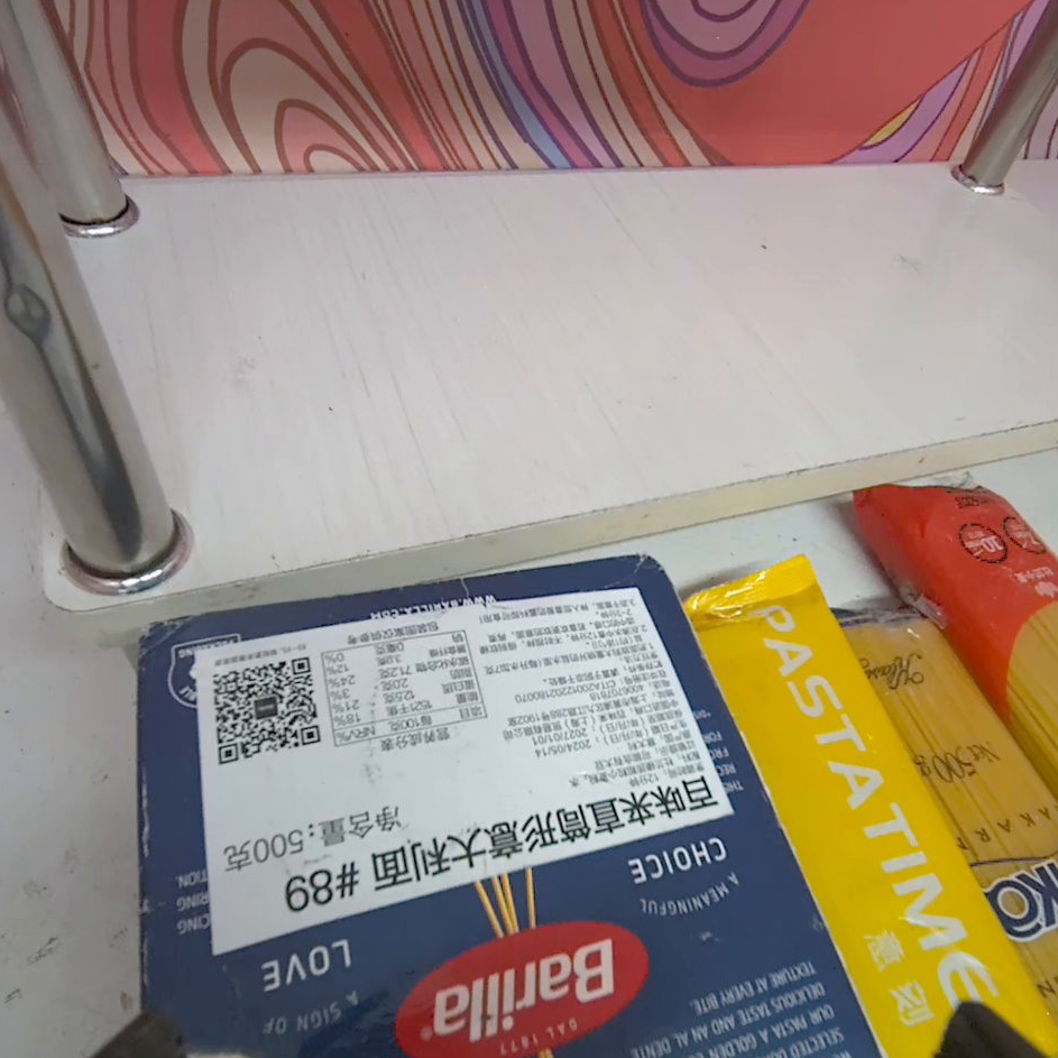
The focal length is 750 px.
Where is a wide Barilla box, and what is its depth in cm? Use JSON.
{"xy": [494, 969], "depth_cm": 15.2}
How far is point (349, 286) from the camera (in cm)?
28.9
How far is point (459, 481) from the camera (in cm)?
23.9
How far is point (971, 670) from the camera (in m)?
0.295
